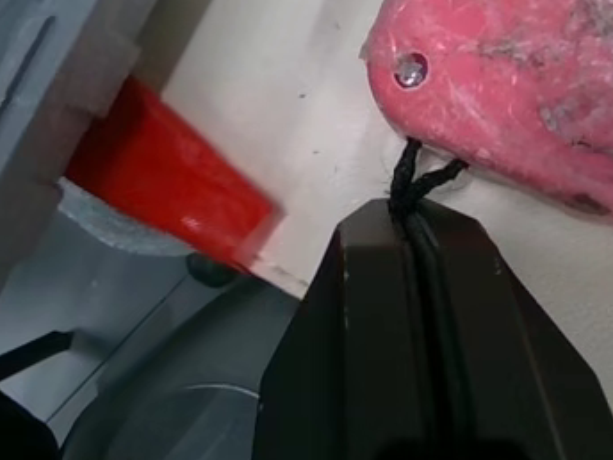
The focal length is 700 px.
Operator: What's the camera's distance to the spot at pixel 521,330 in metres? Digits only.
Robot: 0.072
Operator: Need depth of the spot at pixel 216,36 from the camera. Answer in metres. Digits only.
Robot: 0.101
Operator: What distance separates the spot at pixel 269,382 from the camera in metres? Digits only.
Robot: 0.072
Operator: Find the depth of the spot at pixel 555,150. Answer in metres. Digits only.
Robot: 0.083
